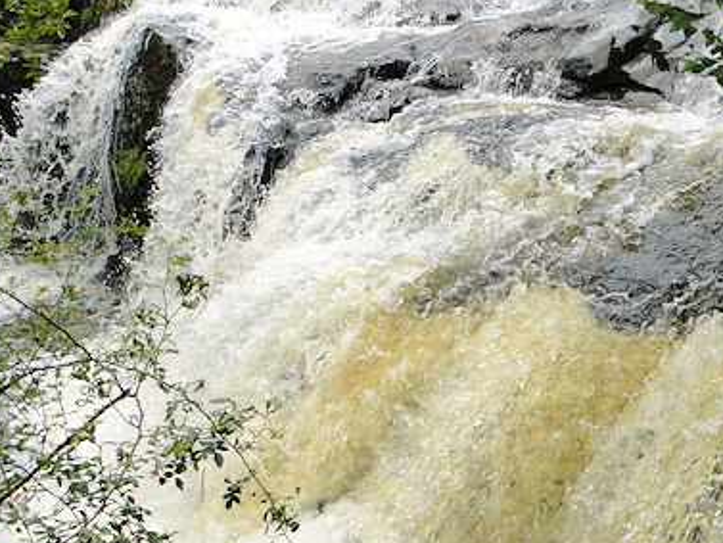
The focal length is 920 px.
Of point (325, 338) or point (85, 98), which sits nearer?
point (325, 338)

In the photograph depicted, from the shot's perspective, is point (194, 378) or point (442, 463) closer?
point (442, 463)

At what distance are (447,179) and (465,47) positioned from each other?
214cm

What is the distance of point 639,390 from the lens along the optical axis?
4068mm

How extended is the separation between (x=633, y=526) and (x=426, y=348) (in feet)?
4.79

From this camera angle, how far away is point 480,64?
288 inches

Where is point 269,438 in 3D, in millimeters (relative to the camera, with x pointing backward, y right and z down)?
(-4819, -466, 853)

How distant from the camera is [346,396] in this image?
15.6 feet

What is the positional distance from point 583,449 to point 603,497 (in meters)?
0.23

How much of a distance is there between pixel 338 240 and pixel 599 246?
72.0 inches

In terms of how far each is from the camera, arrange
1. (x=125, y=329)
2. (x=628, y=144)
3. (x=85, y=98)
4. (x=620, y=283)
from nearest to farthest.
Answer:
1. (x=620, y=283)
2. (x=628, y=144)
3. (x=125, y=329)
4. (x=85, y=98)

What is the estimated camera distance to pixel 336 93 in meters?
7.62

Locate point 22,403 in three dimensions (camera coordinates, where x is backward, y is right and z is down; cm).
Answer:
(-294, -104, 40)

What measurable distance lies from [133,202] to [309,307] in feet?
12.1

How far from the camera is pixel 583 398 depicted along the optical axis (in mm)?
4118

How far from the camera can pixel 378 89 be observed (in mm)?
7513

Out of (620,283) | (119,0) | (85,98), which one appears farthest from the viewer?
(119,0)

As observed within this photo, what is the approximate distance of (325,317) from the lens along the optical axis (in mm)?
5211

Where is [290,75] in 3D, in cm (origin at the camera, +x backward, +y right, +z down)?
(-796, -61, -171)

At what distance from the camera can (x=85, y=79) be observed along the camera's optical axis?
9.21 meters

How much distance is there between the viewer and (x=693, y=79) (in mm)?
6477

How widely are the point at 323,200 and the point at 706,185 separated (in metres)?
2.62

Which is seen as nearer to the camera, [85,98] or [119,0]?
[85,98]
